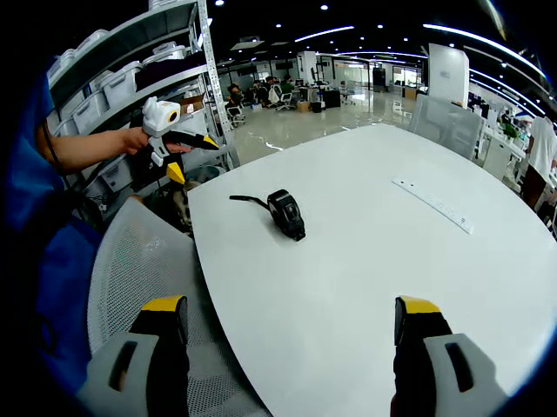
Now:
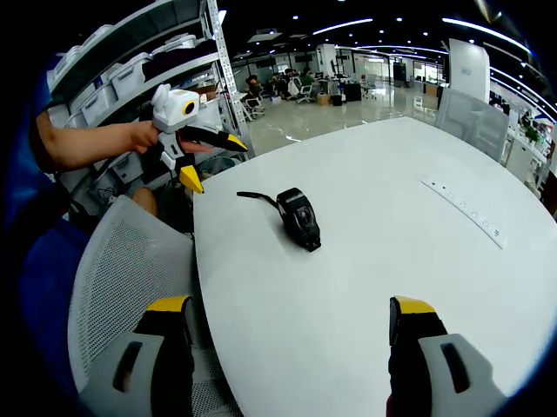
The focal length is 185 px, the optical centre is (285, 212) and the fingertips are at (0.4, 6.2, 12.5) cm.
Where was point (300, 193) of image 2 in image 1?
[287, 193]
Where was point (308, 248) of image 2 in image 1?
[295, 238]
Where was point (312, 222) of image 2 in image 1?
[297, 216]
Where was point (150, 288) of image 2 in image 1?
[158, 283]
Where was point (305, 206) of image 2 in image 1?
[292, 203]
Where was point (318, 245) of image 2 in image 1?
[303, 235]
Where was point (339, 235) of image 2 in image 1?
[324, 231]
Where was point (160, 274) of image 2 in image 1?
[166, 270]
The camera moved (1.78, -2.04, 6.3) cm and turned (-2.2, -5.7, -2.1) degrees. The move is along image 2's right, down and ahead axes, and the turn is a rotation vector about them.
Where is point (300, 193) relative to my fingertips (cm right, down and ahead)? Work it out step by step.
Same point in image 1: (287, 193)
Lens distortion: small
With the camera's turn undone = (287, 193) rotated by (2.2, 5.7, 2.1) degrees = (306, 186)
Disparity in y = 186 - 193 = -7 px, too small to triangulate
Estimated depth ≈ 30.8 cm
Right of the camera ≈ 2.6 cm
Down from the camera ≈ -3.3 cm
Offset = (right, down, depth) - fingertips = (2.6, -3.3, 30.8) - (0.4, 6.2, 12.5) = (2.2, -9.5, 18.3) cm
Between the fingers? no
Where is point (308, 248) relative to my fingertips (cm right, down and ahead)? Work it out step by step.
Same point in image 1: (295, 238)
Lens distortion: small
With the camera's turn undone = (295, 238) rotated by (2.2, 5.7, 2.1) degrees = (313, 232)
Disparity in y = 232 - 248 = -16 px
Pixels from centre = 232 - 212 = 20 px
Depth = (focal length × move down - pixels from centre × move ahead) / disparity = (185 × (-2.04) - 20 × 6.3) / (-16) = (-377.4 - 126) / (-16) = -503.4 / (-16) = 31.5 cm
Right of the camera ≈ 4.1 cm
Down from the camera ≈ 6.2 cm
Offset = (right, down, depth) - fingertips = (4.1, 6.2, 31.5) - (0.4, 6.2, 12.5) = (3.7, 0.0, 19.0) cm
Between the fingers? no
